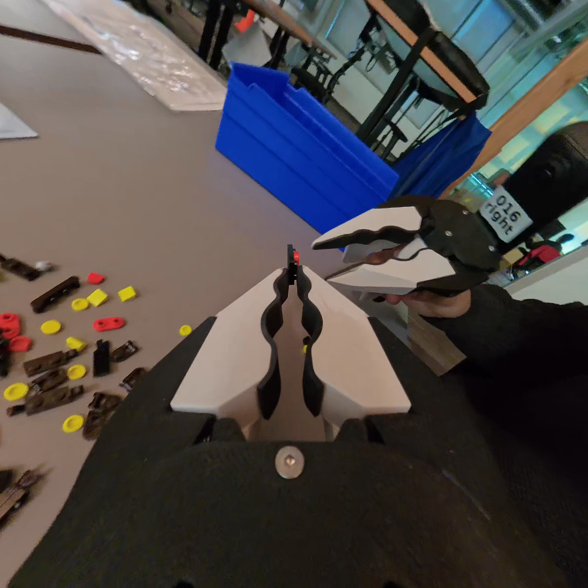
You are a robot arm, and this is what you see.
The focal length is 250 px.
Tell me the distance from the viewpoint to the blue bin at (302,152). About 32.3 centimetres
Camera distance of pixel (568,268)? About 216.9 centimetres
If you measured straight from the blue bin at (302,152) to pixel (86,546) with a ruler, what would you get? About 36.5 centimetres
